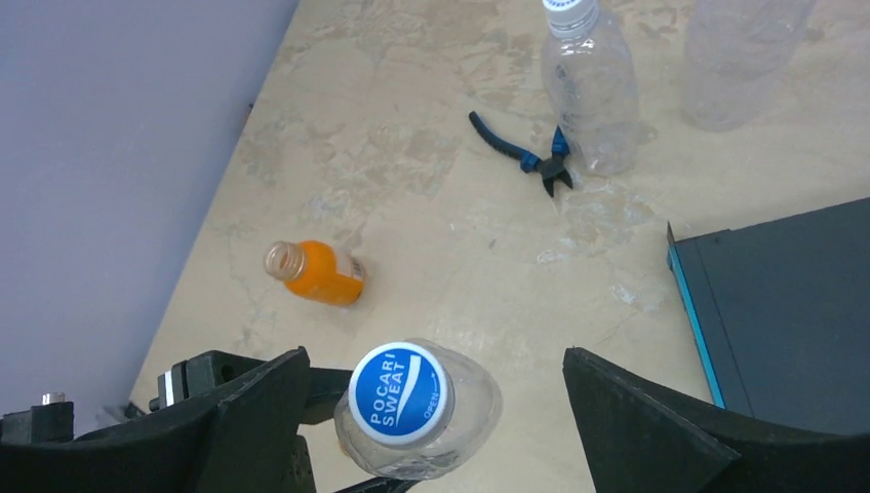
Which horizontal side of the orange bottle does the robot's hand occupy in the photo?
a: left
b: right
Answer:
b
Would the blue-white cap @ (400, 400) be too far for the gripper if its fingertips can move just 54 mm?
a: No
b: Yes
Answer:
a
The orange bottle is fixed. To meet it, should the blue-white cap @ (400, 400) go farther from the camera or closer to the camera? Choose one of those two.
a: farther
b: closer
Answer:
a
